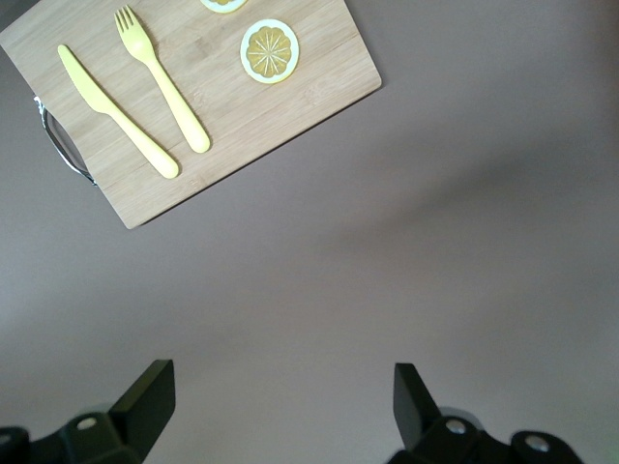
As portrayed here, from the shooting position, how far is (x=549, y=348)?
451 mm

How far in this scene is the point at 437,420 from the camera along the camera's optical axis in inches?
4.16

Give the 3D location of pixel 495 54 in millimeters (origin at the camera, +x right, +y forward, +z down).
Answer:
(183, 369, -178)

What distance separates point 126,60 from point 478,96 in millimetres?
363

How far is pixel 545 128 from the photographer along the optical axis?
0.385 m

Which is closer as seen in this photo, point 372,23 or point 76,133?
point 372,23

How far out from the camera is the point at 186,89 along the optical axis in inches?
15.17

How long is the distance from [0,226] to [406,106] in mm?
506

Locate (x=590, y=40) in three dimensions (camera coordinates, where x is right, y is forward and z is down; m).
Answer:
(0.270, 0.360, -0.188)

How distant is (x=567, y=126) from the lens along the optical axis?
1.255ft

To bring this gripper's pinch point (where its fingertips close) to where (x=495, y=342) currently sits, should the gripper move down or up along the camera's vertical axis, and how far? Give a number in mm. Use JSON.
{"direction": "down", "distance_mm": 74}

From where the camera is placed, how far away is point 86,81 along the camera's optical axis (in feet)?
1.267

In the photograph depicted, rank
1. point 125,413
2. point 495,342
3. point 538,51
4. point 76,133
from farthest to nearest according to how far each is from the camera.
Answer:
point 495,342
point 76,133
point 538,51
point 125,413

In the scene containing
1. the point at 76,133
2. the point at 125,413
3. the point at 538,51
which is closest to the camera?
the point at 125,413

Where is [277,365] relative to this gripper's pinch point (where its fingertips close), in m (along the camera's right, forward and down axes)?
(-0.035, 0.323, 0.113)

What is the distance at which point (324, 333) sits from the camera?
1.536ft

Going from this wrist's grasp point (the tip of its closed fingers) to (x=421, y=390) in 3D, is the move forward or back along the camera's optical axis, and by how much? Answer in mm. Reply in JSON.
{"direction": "back", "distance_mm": 39}

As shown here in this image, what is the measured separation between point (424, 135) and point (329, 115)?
10.3cm

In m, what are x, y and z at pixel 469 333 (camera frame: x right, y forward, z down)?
(0.192, 0.453, 0.122)

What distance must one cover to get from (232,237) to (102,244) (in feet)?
0.542

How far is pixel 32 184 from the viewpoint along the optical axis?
442 millimetres

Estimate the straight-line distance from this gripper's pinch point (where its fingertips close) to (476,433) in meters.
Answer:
0.084

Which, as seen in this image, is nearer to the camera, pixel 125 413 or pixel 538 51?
pixel 125 413

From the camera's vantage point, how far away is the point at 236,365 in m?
0.490

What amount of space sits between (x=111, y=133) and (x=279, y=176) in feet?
0.613

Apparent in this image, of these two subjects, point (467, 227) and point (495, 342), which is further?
point (495, 342)
